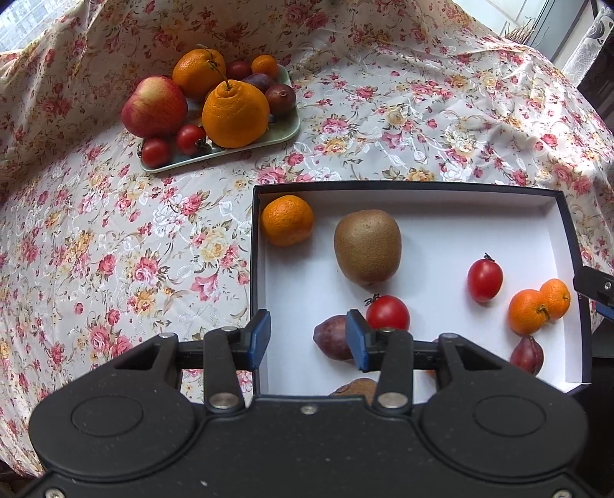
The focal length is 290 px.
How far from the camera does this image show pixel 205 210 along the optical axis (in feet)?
0.859

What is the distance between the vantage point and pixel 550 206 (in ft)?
0.788

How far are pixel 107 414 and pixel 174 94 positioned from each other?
0.303 metres

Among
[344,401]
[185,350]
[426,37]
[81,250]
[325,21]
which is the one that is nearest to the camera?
[344,401]

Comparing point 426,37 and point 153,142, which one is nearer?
point 153,142

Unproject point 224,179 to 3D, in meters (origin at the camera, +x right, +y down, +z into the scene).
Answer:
(-0.085, -0.070, 0.273)

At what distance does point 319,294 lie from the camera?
23.3 centimetres

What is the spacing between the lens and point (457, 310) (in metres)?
0.225

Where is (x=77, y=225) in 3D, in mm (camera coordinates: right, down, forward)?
(-280, -28, 260)

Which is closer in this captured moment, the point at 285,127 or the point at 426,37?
the point at 285,127

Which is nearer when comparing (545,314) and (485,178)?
(545,314)

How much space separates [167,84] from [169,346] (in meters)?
0.282

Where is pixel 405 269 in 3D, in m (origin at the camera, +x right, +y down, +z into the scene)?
(0.082, 0.018, 0.237)

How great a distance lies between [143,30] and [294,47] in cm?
20.0

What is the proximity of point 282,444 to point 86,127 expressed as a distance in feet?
1.580

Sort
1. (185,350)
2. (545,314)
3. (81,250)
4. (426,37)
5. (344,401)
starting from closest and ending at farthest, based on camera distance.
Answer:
(344,401), (185,350), (545,314), (81,250), (426,37)

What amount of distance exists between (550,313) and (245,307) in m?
0.294

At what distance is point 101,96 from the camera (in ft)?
0.913

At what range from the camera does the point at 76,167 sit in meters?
0.289

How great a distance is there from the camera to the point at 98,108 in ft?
0.957

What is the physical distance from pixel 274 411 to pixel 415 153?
0.287m

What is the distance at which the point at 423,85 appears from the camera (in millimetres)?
322

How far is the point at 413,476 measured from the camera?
37 millimetres
